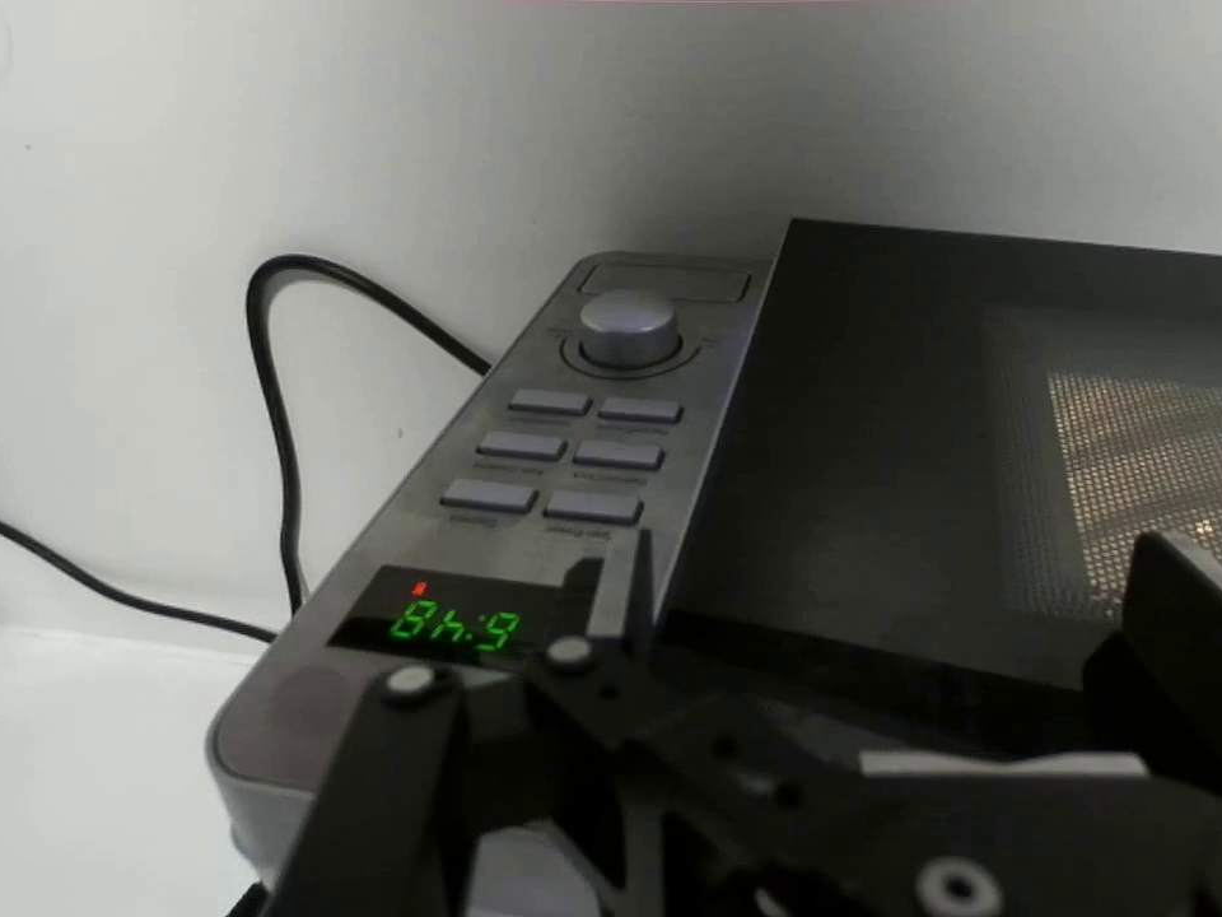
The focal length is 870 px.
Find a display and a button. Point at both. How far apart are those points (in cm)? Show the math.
Display: at (453, 624), depth ≈ 18.3 cm
Button: at (595, 507), depth ≈ 21.1 cm
Difference in the image plane ≈ 3.5 cm
Depth difference = 21.1 − 18.3 = 2.8 cm
Straight-line distance = √(difference in the image plane² + depth difference²) = √(3.5² + 2.8²) = 4.5 cm
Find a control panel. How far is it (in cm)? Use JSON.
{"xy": [523, 534], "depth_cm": 20.5}
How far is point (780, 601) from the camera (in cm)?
18.9
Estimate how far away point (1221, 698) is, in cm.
12.8
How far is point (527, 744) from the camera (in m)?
0.110
